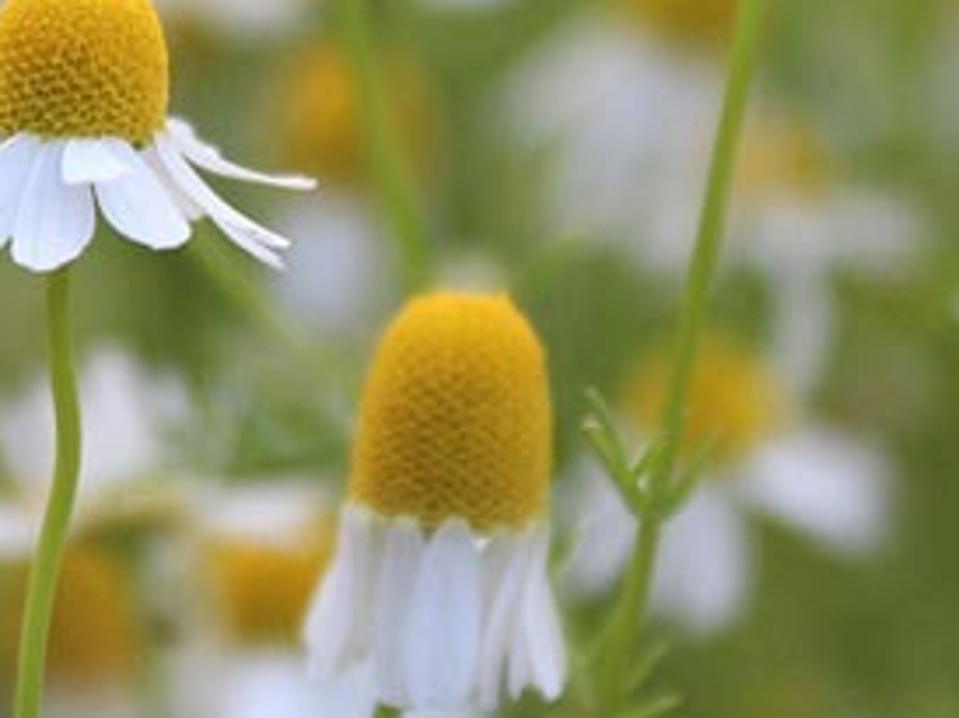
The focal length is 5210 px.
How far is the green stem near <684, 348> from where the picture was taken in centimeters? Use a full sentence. The distance from the camera to the green stem near <684, 348> is 18.1 cm.
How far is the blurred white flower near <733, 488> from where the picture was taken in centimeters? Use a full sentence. The distance from the camera to the blurred white flower near <733, 488> is 29.7 cm.
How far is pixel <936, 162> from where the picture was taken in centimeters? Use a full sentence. The distance from the camera to pixel <936, 162> is 30.6 cm.
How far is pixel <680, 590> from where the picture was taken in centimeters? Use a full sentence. The distance from the camera to pixel <680, 590> is 28.2 cm.
